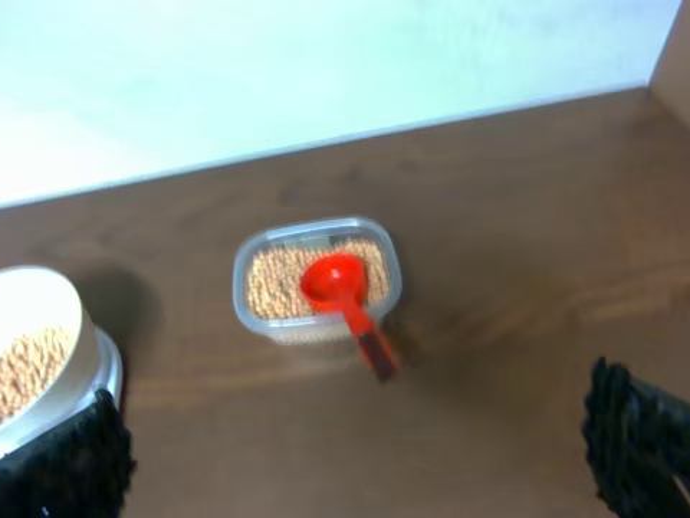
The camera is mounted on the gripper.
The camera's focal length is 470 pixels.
[INFO] depth reading for the spot at pixel (572, 268): 510 millimetres
[INFO] Euclidean distance the spot at pixel (151, 140) to the spot at pixel (572, 268): 541 millimetres
[INFO] camera proximity the spot at pixel (135, 335) vs the spot at pixel (161, 117): the spot at pixel (135, 335)
[INFO] range to the spot at pixel (151, 140): 612 millimetres
[INFO] lens-to-spot at pixel (630, 219) distance: 545 millimetres
[INFO] distance between the spot at pixel (161, 117) and the spot at pixel (630, 219): 584 millimetres
[INFO] the spot at pixel (628, 39) z distance from camera: 619 millimetres
[INFO] measured depth of the spot at pixel (279, 58): 557 millimetres
